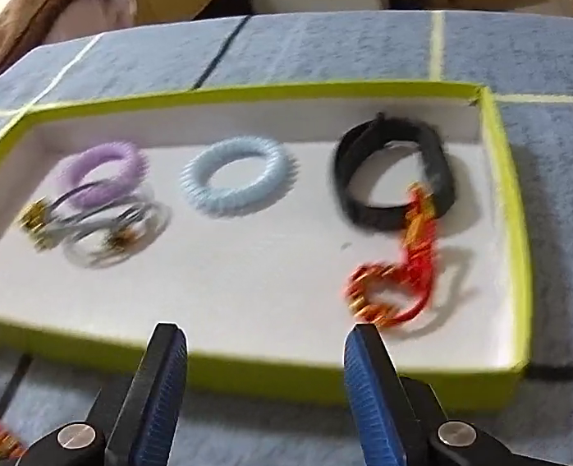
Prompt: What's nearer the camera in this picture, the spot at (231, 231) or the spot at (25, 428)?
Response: The spot at (25, 428) is closest.

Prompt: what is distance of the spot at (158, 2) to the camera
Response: That's 1016mm.

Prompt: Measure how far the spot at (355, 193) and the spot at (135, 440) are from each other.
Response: Estimated: 172mm.

